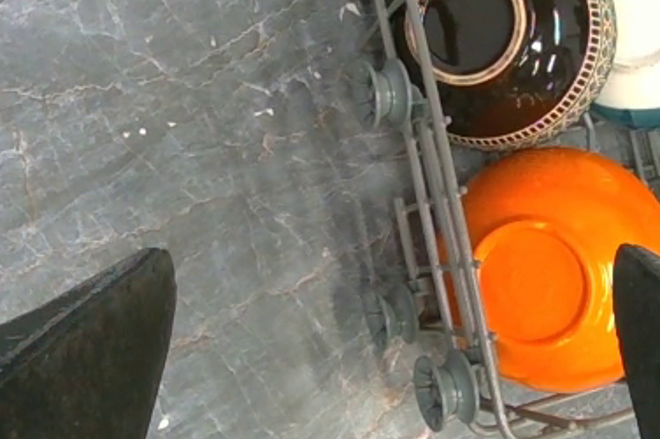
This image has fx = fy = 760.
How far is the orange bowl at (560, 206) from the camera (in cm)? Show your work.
True span ≈ 10.5 cm
Edge pixels: (555, 148), (602, 384)
Span in pixels = sqrt((602 - 555)^2 + (384 - 148)^2) = 241 px
Distance = focal length * true span / span in pixels = 760 * 10.5 / 241 = 33.1 cm
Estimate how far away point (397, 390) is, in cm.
37.4
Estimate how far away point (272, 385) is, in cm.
35.4
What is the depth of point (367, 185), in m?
0.39
